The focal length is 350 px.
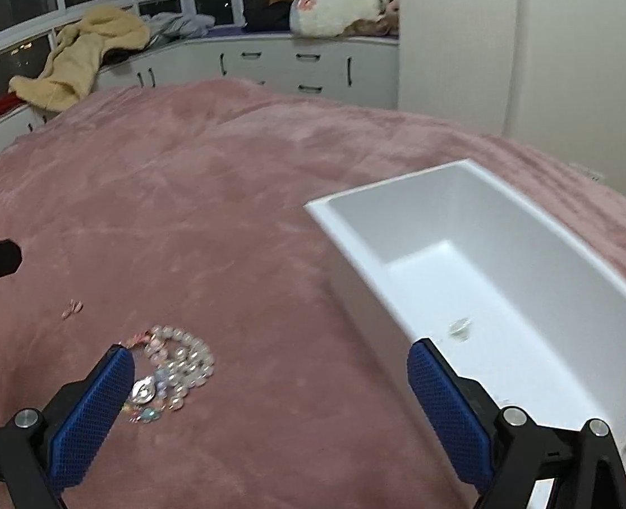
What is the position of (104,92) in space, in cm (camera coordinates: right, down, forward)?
(-69.8, -55.5, 92.2)

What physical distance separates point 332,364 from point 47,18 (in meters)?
2.49

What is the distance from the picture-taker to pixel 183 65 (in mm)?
1789

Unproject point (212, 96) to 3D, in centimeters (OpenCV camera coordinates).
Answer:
(-20.6, -33.6, 65.5)

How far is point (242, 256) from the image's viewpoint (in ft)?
1.17

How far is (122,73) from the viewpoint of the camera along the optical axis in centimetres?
146.8

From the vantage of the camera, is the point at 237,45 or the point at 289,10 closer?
the point at 289,10

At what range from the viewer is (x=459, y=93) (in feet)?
3.14

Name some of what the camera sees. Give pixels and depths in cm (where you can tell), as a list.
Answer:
- earring [73, 308]: 30.1 cm
- yellow blanket [87, 53]: 131.9 cm
- white box [497, 288]: 31.1 cm
- small clear jewel [460, 326]
- window bench [272, 58]

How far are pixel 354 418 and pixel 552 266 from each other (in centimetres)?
20.2

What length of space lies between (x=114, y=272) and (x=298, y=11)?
1.49 metres

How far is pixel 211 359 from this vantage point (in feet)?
0.90

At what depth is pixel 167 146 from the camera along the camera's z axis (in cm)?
54.8

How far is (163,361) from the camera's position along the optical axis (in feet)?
0.89

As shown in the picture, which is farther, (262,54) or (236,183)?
(262,54)

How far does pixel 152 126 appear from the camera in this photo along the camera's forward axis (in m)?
0.56

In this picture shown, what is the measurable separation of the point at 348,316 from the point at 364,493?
0.15 metres

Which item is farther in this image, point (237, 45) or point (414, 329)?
point (237, 45)
